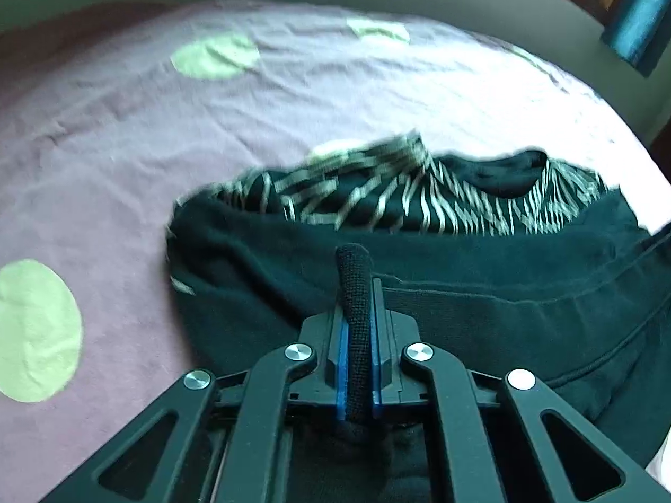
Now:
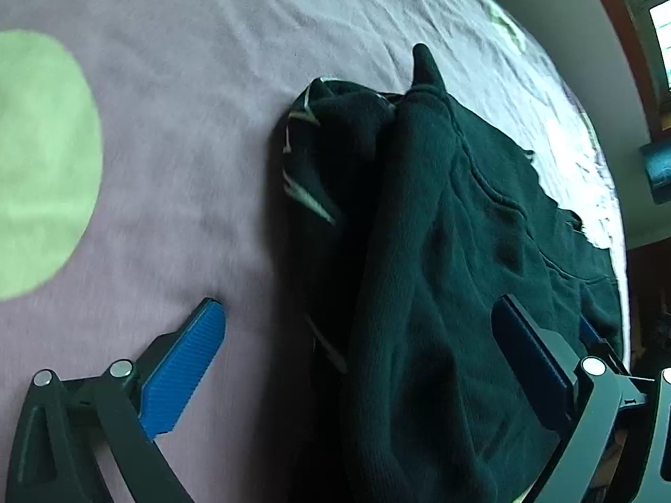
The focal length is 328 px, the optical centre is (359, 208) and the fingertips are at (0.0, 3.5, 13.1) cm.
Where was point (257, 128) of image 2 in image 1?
[154, 257]
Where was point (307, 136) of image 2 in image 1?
[172, 247]
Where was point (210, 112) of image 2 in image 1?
[125, 260]
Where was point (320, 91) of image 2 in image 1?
[174, 214]
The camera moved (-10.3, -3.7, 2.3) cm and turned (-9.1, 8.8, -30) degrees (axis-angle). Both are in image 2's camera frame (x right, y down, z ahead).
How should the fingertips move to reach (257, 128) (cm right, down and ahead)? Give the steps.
Same point in image 1: (154, 257)
Lens distortion: too large to triangulate
Depth by eye ≈ 12.8 cm
Right of the camera ≈ -4.2 cm
Down from the camera ≈ -3.3 cm
From the fingertips = (right, down, depth) - fingertips = (-4.2, -3.3, 12.8) - (0.0, 3.5, 13.1) = (-4.2, -6.8, -0.3) cm
Would closing now pinch that exact spot? no
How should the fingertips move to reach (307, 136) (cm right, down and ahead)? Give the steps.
Same point in image 1: (172, 247)
Lens distortion: too large to triangulate
Depth by eye ≈ 12.6 cm
Right of the camera = (x - centre x) · depth / focal length = (307 - 359) · 12.6 / 328 = -2.0 cm
Down from the camera = (y - centre y) · depth / focal length = (136 - 208) · 12.6 / 328 = -2.8 cm
From the fingertips = (right, down, depth) - fingertips = (-2.0, -2.8, 12.6) - (0.0, 3.5, 13.1) = (-2.0, -6.3, -0.5) cm
Would closing now pinch that exact spot? no
